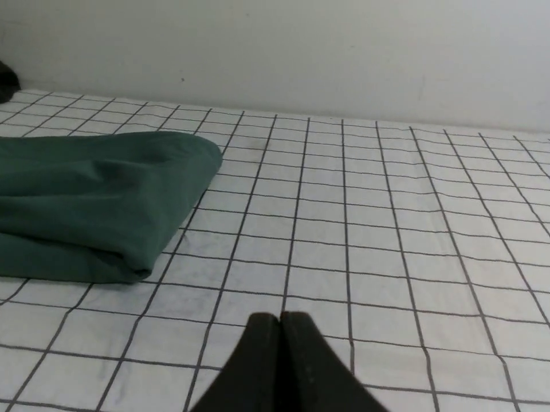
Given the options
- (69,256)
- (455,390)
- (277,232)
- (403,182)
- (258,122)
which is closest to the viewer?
(455,390)

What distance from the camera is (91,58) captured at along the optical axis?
75.2 centimetres

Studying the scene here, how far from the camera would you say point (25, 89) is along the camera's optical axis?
781 millimetres

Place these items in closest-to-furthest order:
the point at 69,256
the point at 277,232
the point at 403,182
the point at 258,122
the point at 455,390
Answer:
the point at 455,390, the point at 69,256, the point at 277,232, the point at 403,182, the point at 258,122

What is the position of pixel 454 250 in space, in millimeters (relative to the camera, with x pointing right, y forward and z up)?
(158, 463, -40)

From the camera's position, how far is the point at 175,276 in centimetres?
40.1

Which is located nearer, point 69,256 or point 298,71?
point 69,256

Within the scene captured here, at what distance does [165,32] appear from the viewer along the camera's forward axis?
28.40 inches

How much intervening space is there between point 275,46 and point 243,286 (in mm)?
426

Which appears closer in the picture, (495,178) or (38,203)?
(38,203)

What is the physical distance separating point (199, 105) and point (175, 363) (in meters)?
0.523

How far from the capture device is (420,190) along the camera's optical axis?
571mm

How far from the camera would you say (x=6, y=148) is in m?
0.501

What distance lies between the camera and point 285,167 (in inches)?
23.56

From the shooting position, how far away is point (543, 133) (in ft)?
2.476

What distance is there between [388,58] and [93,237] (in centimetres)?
49.9

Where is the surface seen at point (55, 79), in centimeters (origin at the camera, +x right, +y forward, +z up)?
(-32.6, 77.3, 18.9)

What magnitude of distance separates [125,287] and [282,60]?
449 mm

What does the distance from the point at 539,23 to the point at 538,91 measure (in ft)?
0.309

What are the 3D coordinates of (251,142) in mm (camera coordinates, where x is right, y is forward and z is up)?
(-30, 661, 81)

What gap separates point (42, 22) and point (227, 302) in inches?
22.24

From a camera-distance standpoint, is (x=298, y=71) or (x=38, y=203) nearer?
(x=38, y=203)

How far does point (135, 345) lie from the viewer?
33.3 cm
